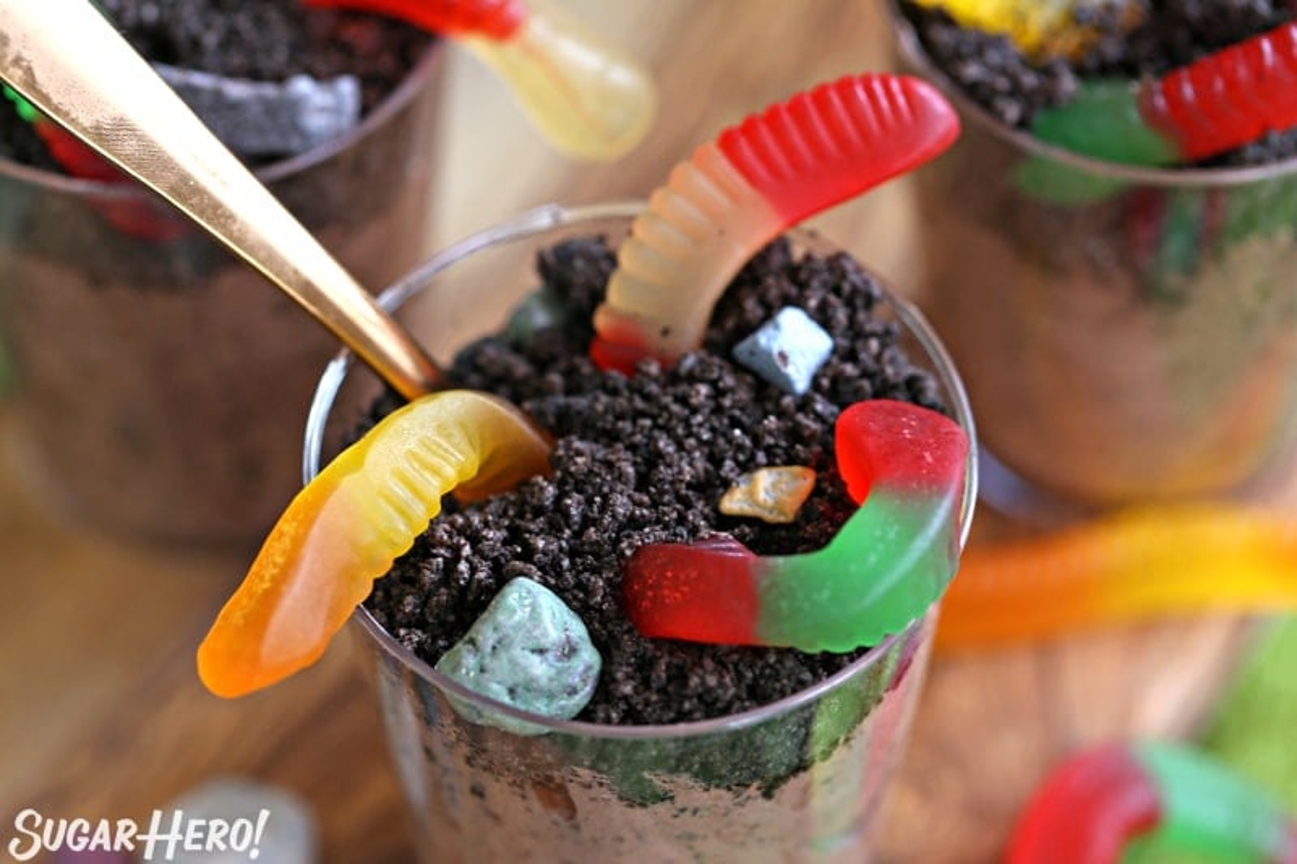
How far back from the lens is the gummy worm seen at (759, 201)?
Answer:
~26.7 cm
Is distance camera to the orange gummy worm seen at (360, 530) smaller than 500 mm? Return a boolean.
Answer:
true
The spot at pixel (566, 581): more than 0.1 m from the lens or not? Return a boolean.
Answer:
true
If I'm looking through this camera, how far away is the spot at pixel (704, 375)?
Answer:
~26.5 cm
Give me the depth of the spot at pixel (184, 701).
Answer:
~33.6 cm
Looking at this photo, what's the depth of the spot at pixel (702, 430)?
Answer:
~26.1 cm
